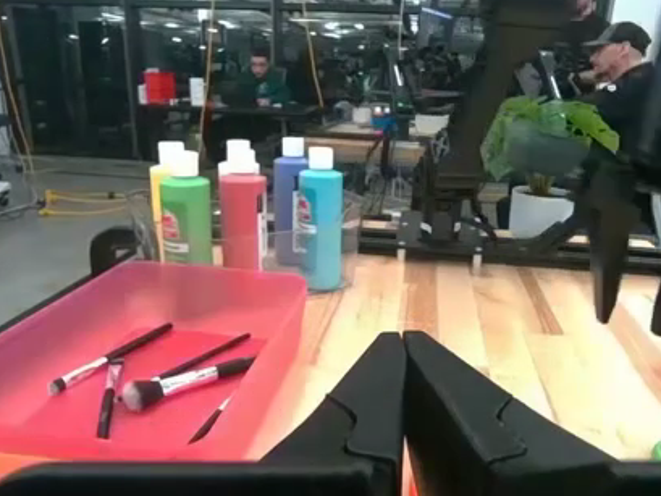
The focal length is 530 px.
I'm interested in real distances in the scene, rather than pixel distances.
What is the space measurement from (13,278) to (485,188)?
314.9cm

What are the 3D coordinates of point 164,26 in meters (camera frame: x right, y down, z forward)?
(-1.398, -1.868, 4.560)

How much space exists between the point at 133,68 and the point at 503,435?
203.31 inches

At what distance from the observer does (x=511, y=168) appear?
10.86 inches

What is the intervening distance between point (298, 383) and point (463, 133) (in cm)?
36.1

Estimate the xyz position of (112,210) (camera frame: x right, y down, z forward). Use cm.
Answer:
(-180.6, -30.5, 446.9)

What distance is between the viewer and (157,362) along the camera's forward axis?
47.9 centimetres

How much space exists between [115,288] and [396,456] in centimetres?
51.3

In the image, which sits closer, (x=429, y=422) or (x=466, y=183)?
(x=429, y=422)

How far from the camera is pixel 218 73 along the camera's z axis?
4.422m

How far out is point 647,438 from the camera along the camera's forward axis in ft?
1.236

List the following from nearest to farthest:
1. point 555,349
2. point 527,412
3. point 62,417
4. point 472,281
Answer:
1. point 527,412
2. point 62,417
3. point 555,349
4. point 472,281

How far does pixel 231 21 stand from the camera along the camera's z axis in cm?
447.7

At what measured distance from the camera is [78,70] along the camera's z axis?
472.3 cm

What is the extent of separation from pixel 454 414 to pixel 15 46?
563.0 cm

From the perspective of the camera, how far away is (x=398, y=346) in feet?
0.318

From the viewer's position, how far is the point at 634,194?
0.270 m

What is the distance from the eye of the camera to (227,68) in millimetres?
4435

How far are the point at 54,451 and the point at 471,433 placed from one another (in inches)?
10.83

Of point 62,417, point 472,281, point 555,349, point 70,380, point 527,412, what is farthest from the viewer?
point 472,281

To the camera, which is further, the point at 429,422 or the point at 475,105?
the point at 475,105

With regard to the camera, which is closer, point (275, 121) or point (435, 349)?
point (435, 349)

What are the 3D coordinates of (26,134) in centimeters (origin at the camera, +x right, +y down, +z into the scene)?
(-271.4, -100.9, 486.3)
